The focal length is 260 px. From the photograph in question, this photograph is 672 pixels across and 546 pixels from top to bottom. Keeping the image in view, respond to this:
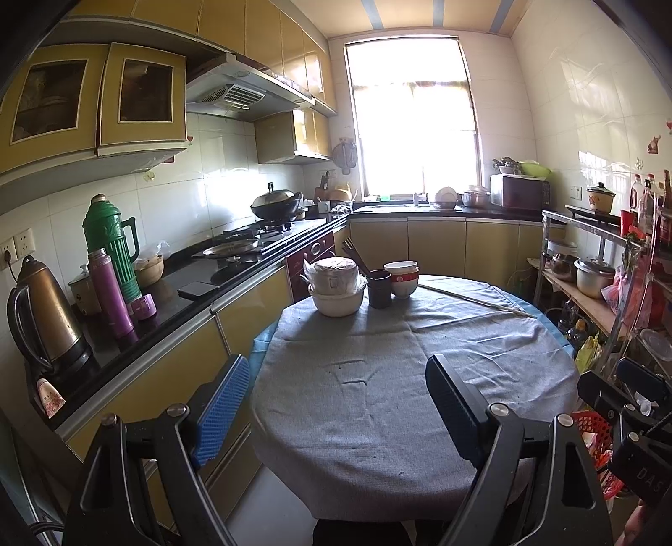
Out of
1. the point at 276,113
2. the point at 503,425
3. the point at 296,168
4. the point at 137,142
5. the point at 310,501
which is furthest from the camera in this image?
the point at 296,168

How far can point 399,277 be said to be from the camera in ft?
2.62

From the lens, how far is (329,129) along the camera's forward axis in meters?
2.08

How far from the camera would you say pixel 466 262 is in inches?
65.62

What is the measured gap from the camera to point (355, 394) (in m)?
0.48

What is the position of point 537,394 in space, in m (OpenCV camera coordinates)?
(0.408, 0.212, 0.368)

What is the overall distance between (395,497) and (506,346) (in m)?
0.46

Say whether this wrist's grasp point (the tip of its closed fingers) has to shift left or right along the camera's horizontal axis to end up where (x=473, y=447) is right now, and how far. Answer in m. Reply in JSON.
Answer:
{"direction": "right", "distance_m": 0.045}

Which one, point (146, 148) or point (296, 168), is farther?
point (296, 168)

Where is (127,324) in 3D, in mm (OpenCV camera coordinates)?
(-461, 78, 431)

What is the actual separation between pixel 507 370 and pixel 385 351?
0.30m

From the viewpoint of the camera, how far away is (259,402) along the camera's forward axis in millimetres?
474

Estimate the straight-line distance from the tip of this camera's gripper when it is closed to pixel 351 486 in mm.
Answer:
307

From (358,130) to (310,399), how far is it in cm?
232.9

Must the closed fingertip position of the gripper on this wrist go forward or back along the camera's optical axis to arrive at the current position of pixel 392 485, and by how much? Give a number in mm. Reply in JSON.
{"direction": "forward", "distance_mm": 157}

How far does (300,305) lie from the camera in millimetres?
885

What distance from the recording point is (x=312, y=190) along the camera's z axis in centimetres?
235.0

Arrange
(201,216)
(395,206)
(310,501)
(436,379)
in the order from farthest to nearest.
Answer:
(395,206) → (201,216) → (310,501) → (436,379)

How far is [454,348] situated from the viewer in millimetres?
570

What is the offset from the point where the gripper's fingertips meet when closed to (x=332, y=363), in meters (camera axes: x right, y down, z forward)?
(-0.005, 0.138, 0.453)

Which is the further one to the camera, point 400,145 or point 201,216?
point 400,145

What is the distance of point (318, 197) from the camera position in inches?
86.05

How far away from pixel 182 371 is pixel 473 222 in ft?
5.95

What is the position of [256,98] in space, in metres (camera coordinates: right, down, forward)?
(-0.439, -1.058, 1.105)

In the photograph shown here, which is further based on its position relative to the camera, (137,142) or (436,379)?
(137,142)

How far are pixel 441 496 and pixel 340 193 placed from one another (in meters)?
2.14

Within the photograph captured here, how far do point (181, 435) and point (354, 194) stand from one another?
2422mm
